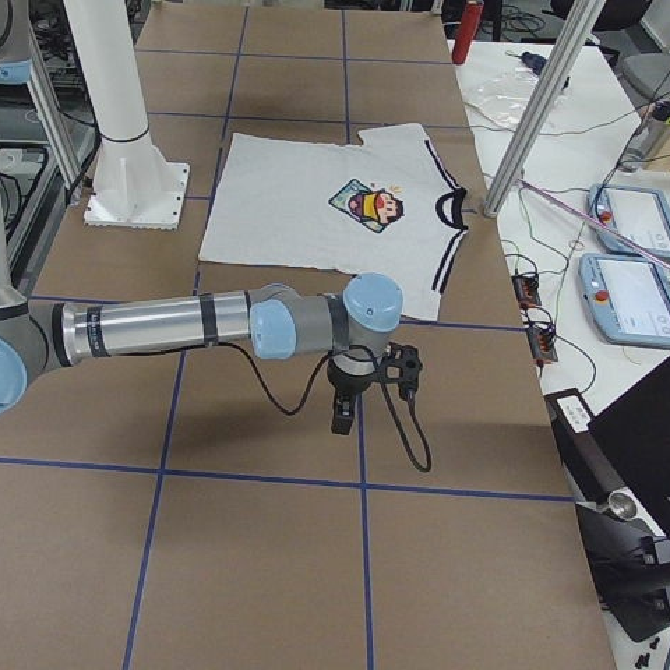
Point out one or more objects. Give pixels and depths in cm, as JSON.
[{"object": "red cylinder", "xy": [471, 21], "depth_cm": 197.8}, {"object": "aluminium frame post", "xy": [578, 24], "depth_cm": 101.6}, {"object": "black laptop", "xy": [652, 438], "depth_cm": 87.7}, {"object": "black monitor stand", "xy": [646, 579], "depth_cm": 87.8}]
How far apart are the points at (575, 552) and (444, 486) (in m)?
0.245
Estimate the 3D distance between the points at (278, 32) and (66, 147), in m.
1.145
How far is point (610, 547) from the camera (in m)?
0.995
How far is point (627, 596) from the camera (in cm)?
94.9
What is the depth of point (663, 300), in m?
1.379
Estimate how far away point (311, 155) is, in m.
1.592
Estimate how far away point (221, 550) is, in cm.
93.9
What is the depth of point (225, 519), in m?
0.969
